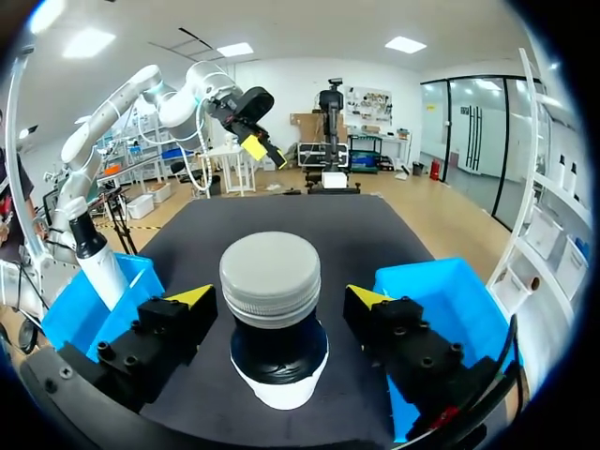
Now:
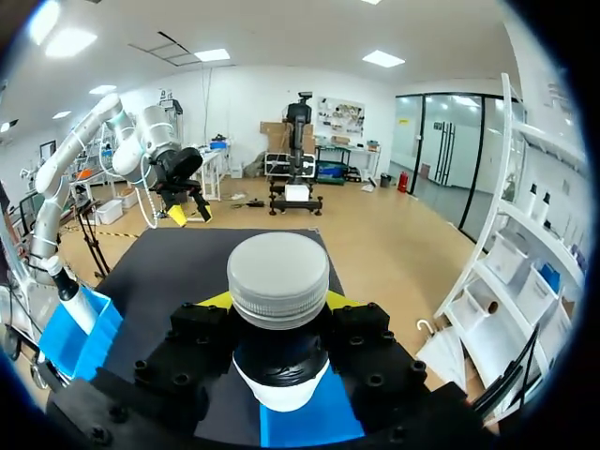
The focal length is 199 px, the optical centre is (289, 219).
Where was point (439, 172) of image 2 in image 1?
[469, 158]
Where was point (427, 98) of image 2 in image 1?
[452, 84]
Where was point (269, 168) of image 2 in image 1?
[303, 159]
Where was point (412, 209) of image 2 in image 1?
[446, 196]
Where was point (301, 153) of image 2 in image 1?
[336, 139]
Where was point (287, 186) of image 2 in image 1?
[324, 173]
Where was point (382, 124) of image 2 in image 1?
[409, 111]
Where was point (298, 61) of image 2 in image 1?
[321, 52]
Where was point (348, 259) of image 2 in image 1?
hidden
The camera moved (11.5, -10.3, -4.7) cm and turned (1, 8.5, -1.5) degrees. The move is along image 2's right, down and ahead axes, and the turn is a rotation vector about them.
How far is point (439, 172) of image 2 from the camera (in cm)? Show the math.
In image 1: (469, 158)
Lens distortion: too large to triangulate
Depth ≈ 298.2 cm
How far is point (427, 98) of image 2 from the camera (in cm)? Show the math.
In image 1: (452, 84)
Lens distortion: too large to triangulate
Depth ≈ 282.3 cm
